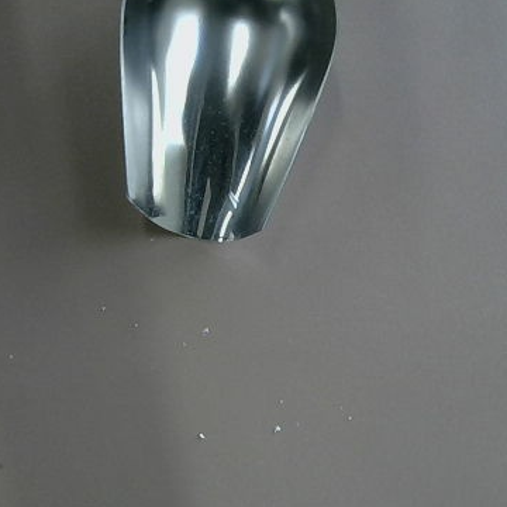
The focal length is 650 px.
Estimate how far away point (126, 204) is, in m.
0.33
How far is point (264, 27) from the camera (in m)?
0.30
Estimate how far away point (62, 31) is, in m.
0.33
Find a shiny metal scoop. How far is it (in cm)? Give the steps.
Position in the image: (227, 14)
Opposite edges: (123, 88), (320, 88)
Size in the image = 320 - 123 = 197 px
Actual size ≈ 8.9 cm
Distance from the camera = focal length × actual size / size in the image = 650 × 8.9 / 197 = 29.4 cm
